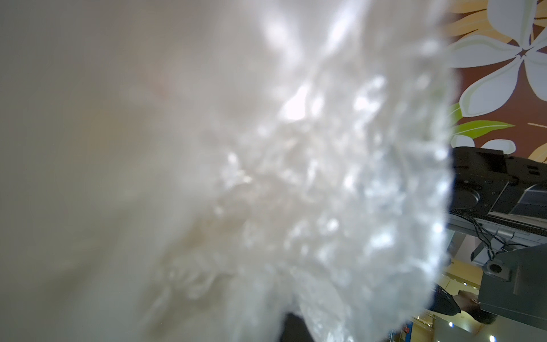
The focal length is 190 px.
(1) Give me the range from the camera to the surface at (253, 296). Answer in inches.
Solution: 2.8 in
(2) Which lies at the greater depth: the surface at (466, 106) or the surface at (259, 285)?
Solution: The surface at (466, 106)
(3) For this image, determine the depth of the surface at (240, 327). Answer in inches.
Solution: 2.4 in
